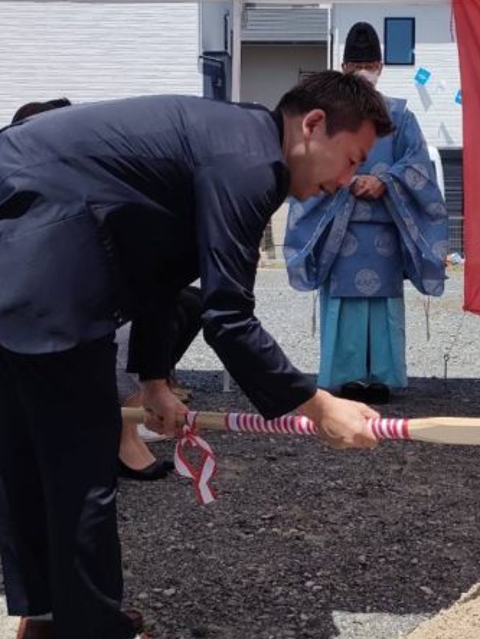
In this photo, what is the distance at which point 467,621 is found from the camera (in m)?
2.44

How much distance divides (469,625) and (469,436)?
481 millimetres

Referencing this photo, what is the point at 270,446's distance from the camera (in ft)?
15.2

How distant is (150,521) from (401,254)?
238 cm

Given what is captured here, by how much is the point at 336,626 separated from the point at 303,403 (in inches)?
36.1

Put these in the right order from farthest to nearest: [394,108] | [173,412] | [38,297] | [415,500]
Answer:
[394,108] → [415,500] → [173,412] → [38,297]

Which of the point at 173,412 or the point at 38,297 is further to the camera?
the point at 173,412

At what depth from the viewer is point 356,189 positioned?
5303mm

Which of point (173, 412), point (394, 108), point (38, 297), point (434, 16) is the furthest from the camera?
point (434, 16)

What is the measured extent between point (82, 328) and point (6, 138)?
18.4 inches

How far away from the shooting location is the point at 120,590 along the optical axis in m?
2.37

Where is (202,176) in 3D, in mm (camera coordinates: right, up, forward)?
(-75, 294, 2085)

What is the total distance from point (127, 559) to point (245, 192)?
5.28 ft

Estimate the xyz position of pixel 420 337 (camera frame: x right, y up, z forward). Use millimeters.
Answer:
(1442, -142, 8090)

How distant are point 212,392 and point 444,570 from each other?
110 inches

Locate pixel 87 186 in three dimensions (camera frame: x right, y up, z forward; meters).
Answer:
(-0.32, 0.28, 2.15)

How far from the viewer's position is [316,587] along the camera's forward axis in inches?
119

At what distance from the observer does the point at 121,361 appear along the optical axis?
4.47 m

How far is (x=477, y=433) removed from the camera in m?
2.27

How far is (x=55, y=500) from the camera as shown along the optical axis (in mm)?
2267

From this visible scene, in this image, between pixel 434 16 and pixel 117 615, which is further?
pixel 434 16

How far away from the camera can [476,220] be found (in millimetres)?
5397

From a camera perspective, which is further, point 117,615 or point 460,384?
point 460,384
